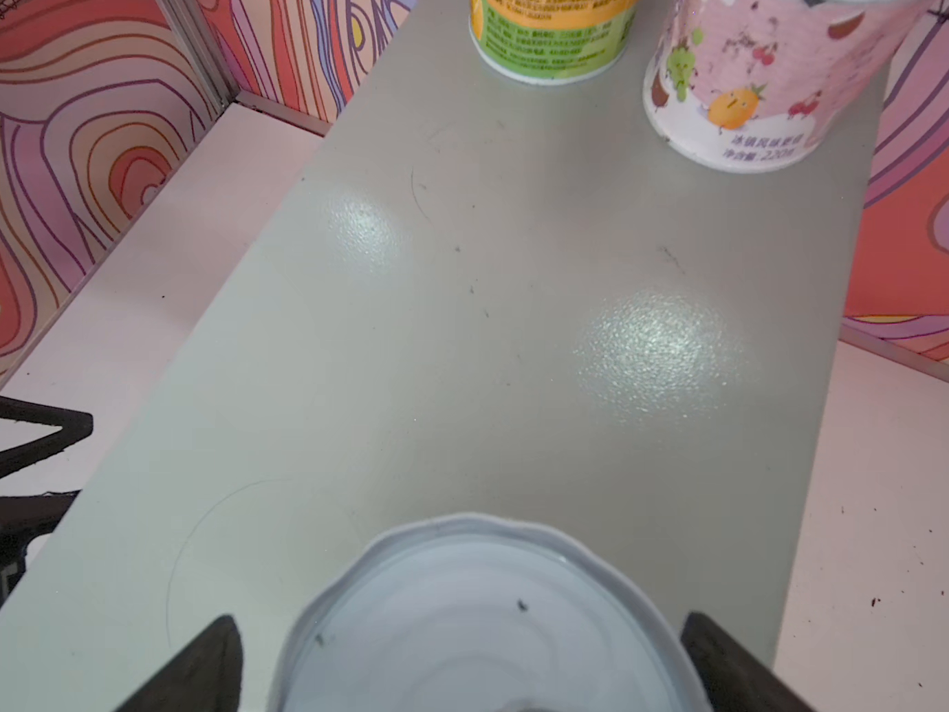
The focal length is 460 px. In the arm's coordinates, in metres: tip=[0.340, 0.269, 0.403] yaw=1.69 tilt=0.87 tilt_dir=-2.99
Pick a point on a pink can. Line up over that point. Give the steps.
Pink can: at (765, 58)
Spot straight below the gripper: (453, 624)
Offset right in the image ≈ 0.103 m
Offset up in the image ≈ 0.153 m
Image right, in the arm's axes = (cos(yaw), sin(yaw)) = (cos(1.69), sin(1.69)) = (-0.119, 0.993)
Image up, in the arm's axes = (-sin(yaw), cos(yaw)) = (-0.993, -0.119)
Move = offset right * image right + offset up * image up = 0.103 * (-0.119, 0.993) + 0.153 * (-0.993, -0.119) = (-0.164, 0.084) m
Goal = tip + move = (0.340, 0.269) + (-0.164, 0.084) = (0.176, 0.353) m
Length of the move = sqrt((-0.164)^2 + 0.084^2) = 0.184 m
Lined up before moving (within 0.02 m)? 0.184 >= 0.02, so no
